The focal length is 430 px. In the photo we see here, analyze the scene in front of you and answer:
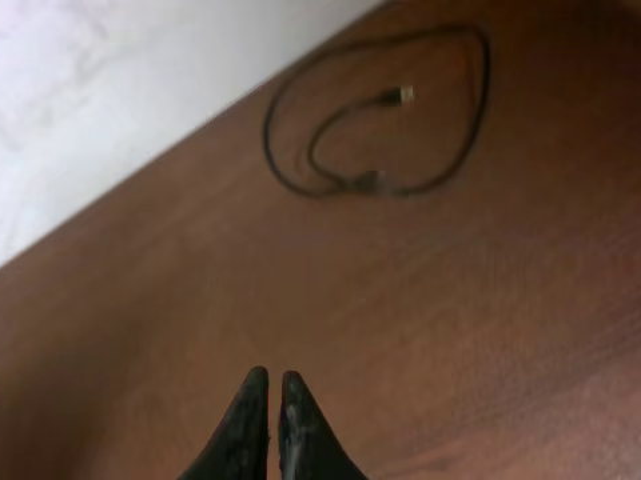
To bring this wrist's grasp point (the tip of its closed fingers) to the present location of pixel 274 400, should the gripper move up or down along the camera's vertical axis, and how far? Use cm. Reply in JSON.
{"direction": "down", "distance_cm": 10.2}

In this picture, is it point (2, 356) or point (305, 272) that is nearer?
point (305, 272)

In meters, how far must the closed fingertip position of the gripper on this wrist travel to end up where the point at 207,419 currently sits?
0.316

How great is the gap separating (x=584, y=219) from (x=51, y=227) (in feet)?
1.819

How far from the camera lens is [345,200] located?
16.66 inches

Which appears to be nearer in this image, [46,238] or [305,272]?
[305,272]

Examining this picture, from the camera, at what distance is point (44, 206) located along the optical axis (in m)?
0.471

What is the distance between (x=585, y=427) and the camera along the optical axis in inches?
12.27

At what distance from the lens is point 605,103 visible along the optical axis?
400 mm

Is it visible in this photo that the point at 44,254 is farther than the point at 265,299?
Yes

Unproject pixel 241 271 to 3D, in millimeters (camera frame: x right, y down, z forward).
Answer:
(-78, 31, 420)

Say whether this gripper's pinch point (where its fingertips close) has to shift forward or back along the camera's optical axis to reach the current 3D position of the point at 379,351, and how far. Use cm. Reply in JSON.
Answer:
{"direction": "forward", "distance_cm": 26.7}

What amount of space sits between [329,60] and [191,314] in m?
0.322

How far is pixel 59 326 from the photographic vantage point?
0.447 m

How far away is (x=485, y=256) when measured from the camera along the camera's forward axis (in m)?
0.372

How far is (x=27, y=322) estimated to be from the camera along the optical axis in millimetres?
459

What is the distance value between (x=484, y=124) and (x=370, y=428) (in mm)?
290

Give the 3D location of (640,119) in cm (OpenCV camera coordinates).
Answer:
(26.5, -10.1, 38.7)

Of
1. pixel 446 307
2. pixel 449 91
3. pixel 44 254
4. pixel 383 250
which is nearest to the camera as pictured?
pixel 446 307

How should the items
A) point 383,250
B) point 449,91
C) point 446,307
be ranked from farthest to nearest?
point 449,91 > point 383,250 > point 446,307

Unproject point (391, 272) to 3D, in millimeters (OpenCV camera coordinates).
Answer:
(61, 28, 385)

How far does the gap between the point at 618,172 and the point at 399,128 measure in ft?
0.604

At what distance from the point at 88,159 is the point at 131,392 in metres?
0.256

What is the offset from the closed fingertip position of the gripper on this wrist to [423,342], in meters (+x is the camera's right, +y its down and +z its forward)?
(0.092, 0.047, 0.262)

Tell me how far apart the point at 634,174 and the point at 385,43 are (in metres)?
0.271

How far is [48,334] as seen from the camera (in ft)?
1.461

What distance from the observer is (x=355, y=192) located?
0.424 meters
